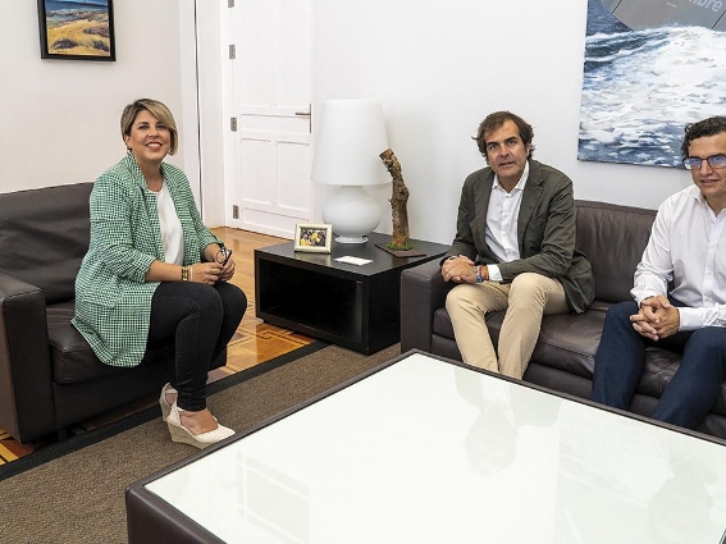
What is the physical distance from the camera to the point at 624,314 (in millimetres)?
2233

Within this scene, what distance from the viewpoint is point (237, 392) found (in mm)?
2776

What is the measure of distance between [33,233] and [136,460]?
0.93 meters

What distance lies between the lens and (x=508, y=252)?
278 cm

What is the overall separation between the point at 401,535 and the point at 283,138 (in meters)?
4.16

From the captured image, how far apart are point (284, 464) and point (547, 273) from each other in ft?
4.57

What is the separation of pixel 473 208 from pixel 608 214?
512 mm

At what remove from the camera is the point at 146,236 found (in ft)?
7.77

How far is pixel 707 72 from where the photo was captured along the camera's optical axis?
2.75 m

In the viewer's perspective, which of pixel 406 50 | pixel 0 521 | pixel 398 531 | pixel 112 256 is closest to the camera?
pixel 398 531

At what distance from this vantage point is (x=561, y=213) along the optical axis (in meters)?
2.66

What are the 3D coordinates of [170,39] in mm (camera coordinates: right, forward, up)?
(-1401, 5345, 1700)

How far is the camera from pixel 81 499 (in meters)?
2.03

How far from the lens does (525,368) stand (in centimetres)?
246

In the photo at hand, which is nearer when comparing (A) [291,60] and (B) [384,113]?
(B) [384,113]

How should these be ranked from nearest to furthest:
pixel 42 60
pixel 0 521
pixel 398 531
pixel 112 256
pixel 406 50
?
1. pixel 398 531
2. pixel 0 521
3. pixel 112 256
4. pixel 406 50
5. pixel 42 60

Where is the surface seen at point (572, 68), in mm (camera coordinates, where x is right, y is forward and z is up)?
(891, 3096, 863)

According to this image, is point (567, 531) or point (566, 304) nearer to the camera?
point (567, 531)

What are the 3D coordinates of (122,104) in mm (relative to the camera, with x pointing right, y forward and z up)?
(-1700, 5175, 1185)

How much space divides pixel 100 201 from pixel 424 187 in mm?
1862

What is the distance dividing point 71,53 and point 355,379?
379cm

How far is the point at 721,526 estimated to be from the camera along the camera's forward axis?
4.44ft
